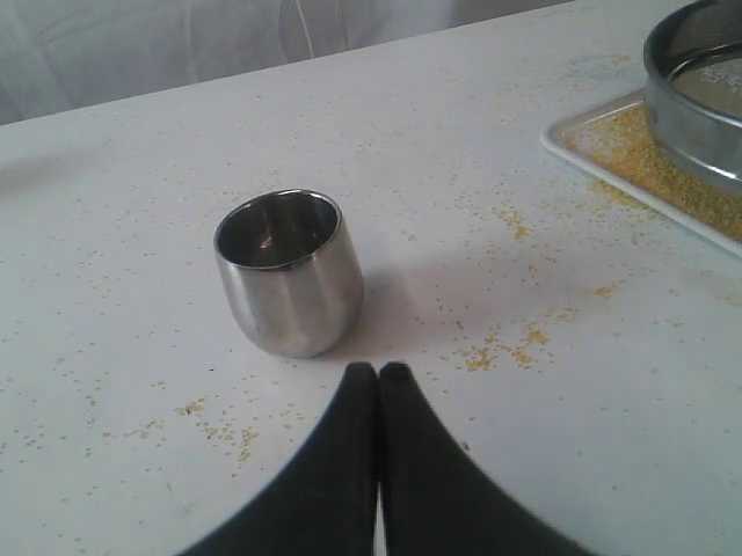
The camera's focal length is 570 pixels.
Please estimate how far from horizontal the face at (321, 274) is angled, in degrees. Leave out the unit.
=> 86
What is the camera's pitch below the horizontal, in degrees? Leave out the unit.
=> 41
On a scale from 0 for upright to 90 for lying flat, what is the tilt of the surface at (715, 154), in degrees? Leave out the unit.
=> 5
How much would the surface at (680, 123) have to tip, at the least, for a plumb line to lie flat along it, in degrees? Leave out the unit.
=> 6
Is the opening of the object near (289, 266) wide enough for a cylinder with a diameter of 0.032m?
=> Yep
